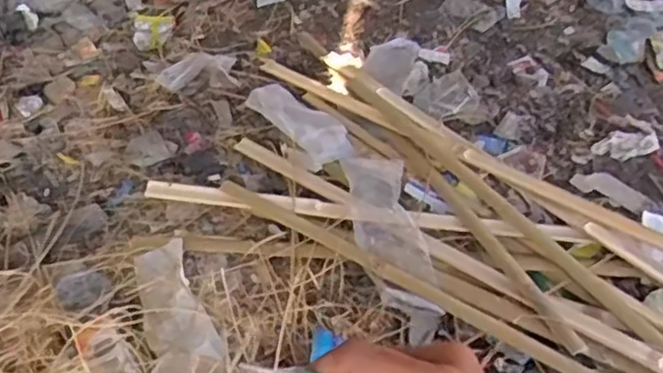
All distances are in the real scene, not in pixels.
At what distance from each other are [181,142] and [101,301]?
0.367 m

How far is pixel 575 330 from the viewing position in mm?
1013

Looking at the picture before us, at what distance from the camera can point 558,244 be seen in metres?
1.112

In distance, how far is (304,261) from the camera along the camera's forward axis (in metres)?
1.091

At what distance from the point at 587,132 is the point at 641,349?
1.505 ft

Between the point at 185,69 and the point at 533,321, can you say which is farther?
the point at 185,69

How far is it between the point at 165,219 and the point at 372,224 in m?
0.346

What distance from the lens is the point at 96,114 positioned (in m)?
1.370

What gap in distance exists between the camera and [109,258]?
1094 mm

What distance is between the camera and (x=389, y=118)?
1311 millimetres

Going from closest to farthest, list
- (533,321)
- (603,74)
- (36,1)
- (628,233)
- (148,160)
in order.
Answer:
1. (533,321)
2. (628,233)
3. (148,160)
4. (603,74)
5. (36,1)

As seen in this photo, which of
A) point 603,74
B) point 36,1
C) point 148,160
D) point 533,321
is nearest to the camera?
point 533,321

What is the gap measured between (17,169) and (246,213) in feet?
1.433

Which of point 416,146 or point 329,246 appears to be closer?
point 329,246

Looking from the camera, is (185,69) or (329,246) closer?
(329,246)

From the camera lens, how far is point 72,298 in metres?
1.031

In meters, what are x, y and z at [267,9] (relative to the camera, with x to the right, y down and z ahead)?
(-0.146, -0.403, 1.577)

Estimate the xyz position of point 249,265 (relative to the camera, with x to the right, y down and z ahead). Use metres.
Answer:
(-0.131, 0.125, 1.101)

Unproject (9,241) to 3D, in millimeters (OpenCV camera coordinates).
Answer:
(-533, 91, 1134)

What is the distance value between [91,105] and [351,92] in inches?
20.64

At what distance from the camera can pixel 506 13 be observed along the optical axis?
1.541 meters

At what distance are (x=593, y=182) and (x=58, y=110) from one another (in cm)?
102.5

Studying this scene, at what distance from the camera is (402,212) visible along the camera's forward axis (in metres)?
1.115
